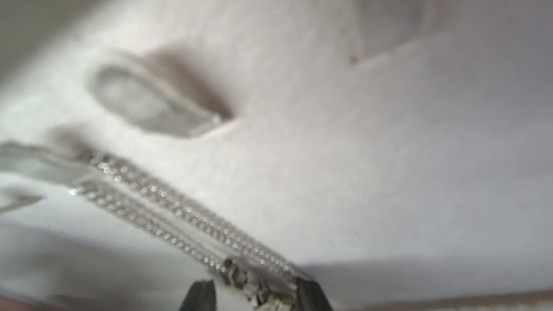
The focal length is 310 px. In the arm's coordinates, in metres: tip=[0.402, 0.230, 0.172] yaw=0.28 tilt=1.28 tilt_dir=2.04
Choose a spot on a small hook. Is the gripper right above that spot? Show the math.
Small hook: at (21, 160)
Where the gripper would land: (253, 293)
Gap right in the picture ≈ -0.017 m
Gap up in the picture ≈ 0.011 m
Picture right, in the arm's axes = (cos(yaw), sin(yaw)) = (cos(0.28), sin(0.28)) = (0.961, 0.276)
Picture up, in the arm's axes = (-sin(yaw), cos(yaw)) = (-0.276, 0.961)
Move = gap right × picture right + gap up × picture up = -0.017 × (0.961, 0.276) + 0.011 × (-0.276, 0.961) = (-0.019, 0.006) m
Target = tip + move = (0.402, 0.230) + (-0.019, 0.006) = (0.383, 0.236) m
Length of the move = √((-0.019)² + 0.006²) = 0.01992 m
Lined up (within 0.02 m)? 0.01992 < 0.02, so yes
